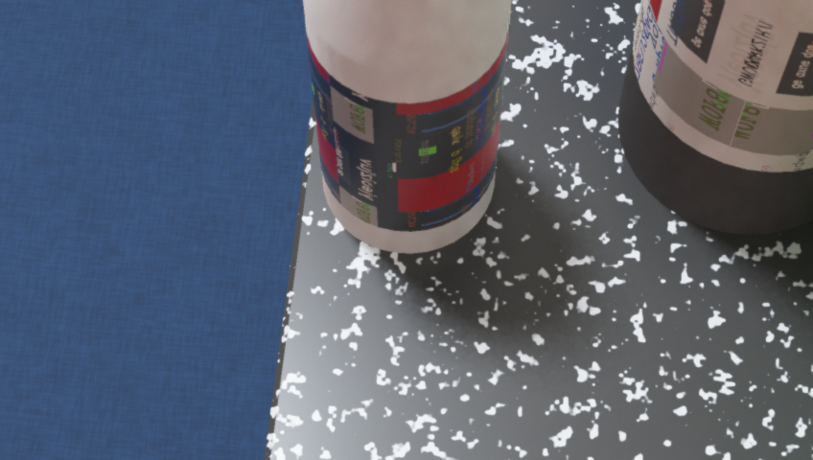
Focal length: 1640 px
pixel (34, 121) camera depth (millimeters): 1460
closer to viewer pixel (240, 20) vs pixel (710, 8): pixel (710, 8)
pixel (409, 133) camera range (millimeters): 425
